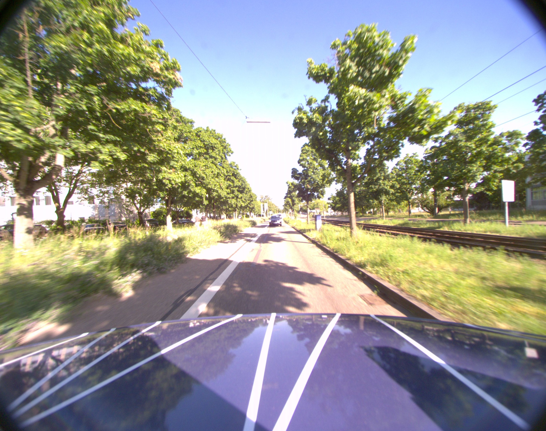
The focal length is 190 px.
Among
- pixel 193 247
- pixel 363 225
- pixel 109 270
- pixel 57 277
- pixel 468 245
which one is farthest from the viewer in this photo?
pixel 363 225

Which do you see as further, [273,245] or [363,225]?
[363,225]

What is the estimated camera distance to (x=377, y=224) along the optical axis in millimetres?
24517

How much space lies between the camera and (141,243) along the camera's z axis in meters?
6.41

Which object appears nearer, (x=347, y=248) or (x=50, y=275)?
(x=50, y=275)

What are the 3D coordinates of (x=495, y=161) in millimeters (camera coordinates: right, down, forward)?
(15310, -3863, 13247)

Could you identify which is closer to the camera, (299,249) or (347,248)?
(347,248)

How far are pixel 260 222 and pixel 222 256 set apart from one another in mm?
29581

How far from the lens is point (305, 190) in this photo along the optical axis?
2047 centimetres

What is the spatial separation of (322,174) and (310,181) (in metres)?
1.43

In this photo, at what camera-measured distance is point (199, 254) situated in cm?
809

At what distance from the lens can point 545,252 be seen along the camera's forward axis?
289 inches

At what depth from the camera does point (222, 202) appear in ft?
115

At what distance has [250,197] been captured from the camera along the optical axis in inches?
2171

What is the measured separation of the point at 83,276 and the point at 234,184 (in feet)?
91.5

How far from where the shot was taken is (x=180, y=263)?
651cm

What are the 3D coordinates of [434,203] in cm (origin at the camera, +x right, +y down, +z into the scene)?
(2884, -248, 3447)

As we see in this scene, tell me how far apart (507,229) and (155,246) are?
1897 centimetres

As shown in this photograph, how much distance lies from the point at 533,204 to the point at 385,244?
147 ft

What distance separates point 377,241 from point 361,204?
57.2 meters

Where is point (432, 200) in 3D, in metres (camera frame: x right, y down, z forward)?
(28.88, -3.17, 34.97)

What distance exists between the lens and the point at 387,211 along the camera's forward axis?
5476 cm

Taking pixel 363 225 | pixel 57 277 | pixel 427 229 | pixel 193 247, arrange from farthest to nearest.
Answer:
pixel 363 225 → pixel 427 229 → pixel 193 247 → pixel 57 277
